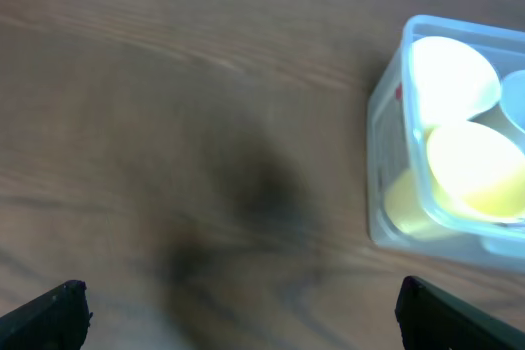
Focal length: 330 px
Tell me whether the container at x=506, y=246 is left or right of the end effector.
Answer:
right
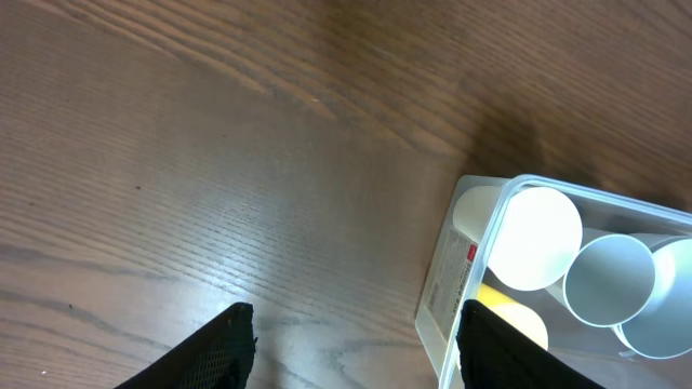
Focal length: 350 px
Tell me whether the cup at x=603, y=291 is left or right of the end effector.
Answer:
right
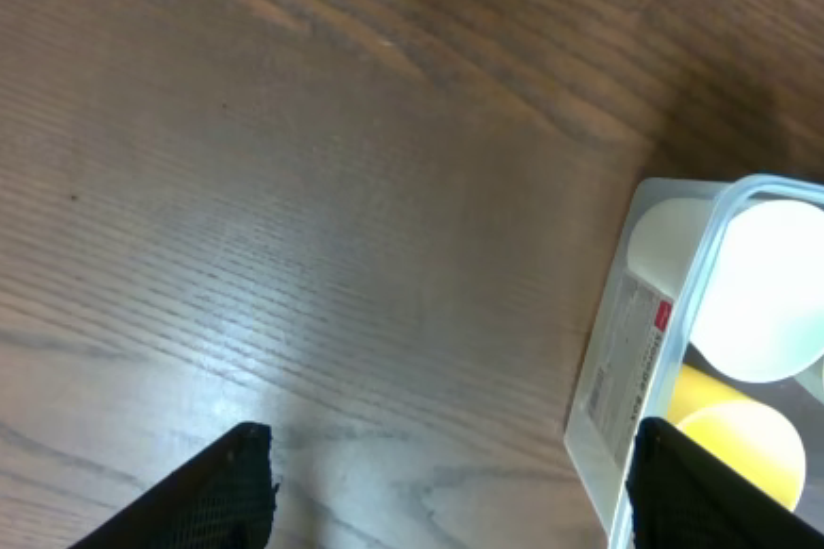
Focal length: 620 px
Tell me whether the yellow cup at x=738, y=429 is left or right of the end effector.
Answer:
right
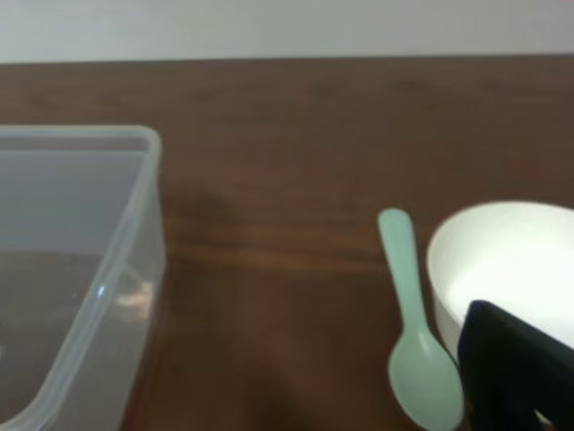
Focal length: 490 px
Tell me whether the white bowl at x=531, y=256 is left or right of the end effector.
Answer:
right
